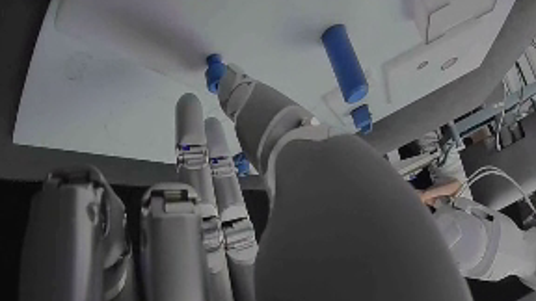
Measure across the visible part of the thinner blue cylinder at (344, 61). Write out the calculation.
True span ≈ 4.1 cm
Edges: (331, 26), (358, 99)
Span in the image = √((358 − 331)² + (99 − 26)²) = 78 px
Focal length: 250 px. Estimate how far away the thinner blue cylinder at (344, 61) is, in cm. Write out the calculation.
Depth = focal length × true span / span in the image = 250 × 4.1 / 78 = 13.1 cm
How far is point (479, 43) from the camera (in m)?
0.231
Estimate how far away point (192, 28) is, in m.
0.113
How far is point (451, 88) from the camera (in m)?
0.366
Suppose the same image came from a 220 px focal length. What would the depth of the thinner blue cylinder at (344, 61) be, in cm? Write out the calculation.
Depth = focal length × true span / span in the image = 220 × 4.1 / 78 = 11.6 cm
